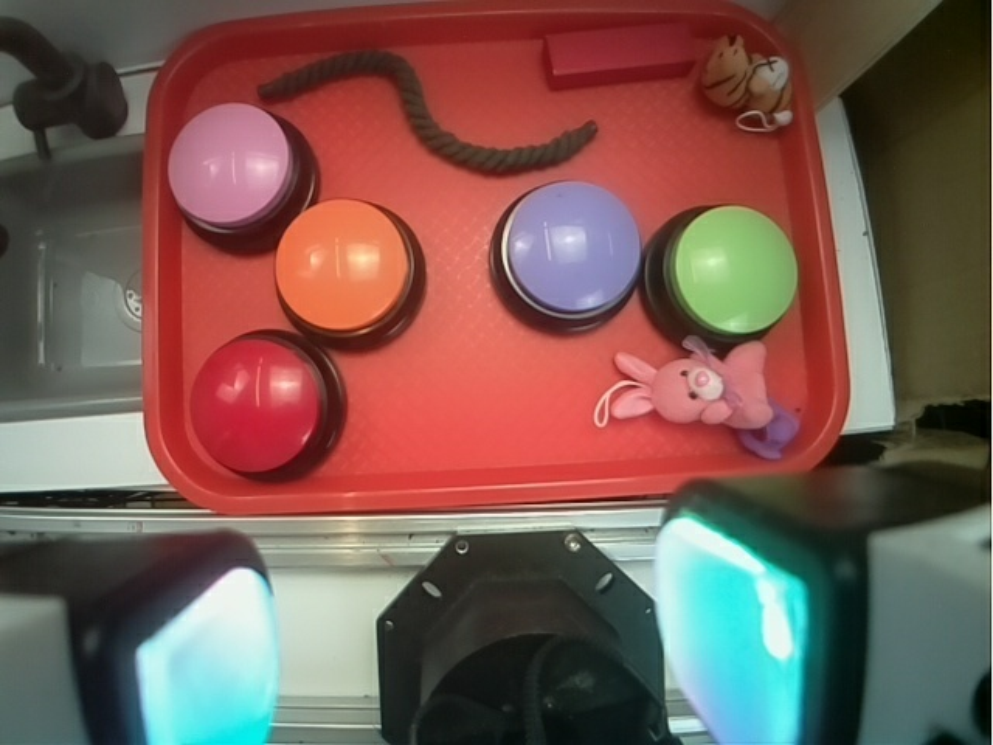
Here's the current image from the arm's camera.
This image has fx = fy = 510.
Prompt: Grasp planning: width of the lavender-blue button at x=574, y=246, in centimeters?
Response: approx. 7.5 cm

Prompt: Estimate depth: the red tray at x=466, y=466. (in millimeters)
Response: approx. 292 mm

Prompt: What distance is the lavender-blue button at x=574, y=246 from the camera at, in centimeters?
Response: approx. 27.2 cm

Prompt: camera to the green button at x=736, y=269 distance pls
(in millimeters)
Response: approx. 268 mm

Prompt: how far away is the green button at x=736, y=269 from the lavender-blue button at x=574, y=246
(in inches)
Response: approx. 3.4 in

